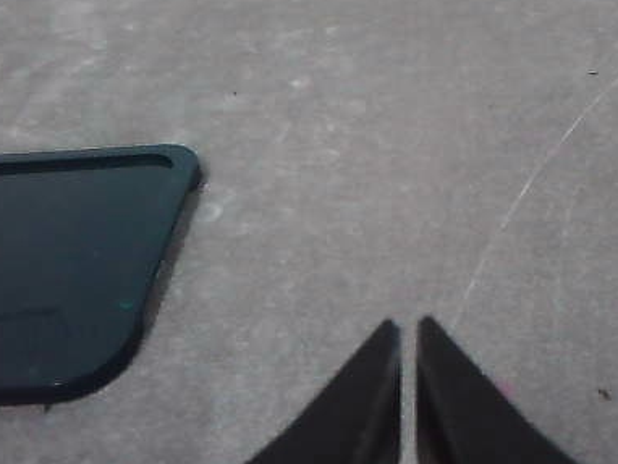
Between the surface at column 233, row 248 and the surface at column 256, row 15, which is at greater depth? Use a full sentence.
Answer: Of the surface at column 233, row 248 and the surface at column 256, row 15, the more remote from the camera is the surface at column 256, row 15.
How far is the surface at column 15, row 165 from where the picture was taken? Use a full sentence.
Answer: The surface at column 15, row 165 appears at a camera distance of 40.8 centimetres.
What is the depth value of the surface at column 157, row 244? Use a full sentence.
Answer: By my estimate, the surface at column 157, row 244 is 33.6 centimetres from the camera.
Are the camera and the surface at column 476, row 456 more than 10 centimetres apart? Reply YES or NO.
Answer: NO
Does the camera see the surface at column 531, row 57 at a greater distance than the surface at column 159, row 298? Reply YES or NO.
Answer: YES
